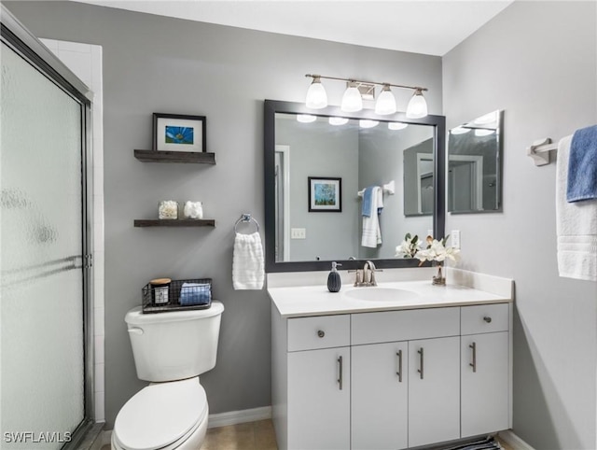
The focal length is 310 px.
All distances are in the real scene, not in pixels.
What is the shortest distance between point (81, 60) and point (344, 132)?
1.52m

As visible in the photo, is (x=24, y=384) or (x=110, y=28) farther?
(x=110, y=28)

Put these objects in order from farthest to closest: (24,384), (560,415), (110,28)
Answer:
(110,28), (560,415), (24,384)

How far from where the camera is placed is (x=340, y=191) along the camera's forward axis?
2008mm

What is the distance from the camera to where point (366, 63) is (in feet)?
6.81

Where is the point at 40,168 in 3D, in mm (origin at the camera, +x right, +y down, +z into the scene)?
(-1073, -235, 1310)

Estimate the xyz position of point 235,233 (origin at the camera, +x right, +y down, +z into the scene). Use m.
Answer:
(-0.37, 0.05, 1.87)

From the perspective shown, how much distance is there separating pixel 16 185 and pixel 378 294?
1765mm

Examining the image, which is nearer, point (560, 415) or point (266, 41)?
point (560, 415)

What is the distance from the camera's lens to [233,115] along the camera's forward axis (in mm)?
1869

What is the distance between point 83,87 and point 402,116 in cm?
186

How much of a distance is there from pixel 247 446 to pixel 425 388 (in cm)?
99

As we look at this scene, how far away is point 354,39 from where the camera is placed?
2.01 meters

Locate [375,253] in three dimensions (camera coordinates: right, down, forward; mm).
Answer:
(511, 189, 2090)

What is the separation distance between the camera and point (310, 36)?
1977 mm

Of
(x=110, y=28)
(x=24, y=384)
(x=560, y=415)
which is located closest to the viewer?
(x=24, y=384)

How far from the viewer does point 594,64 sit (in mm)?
1289

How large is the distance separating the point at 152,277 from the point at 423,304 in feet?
4.76

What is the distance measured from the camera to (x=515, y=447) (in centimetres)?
167

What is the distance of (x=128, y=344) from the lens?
68.8 inches

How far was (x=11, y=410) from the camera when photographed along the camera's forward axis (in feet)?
3.69

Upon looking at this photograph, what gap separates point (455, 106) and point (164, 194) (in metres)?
1.92
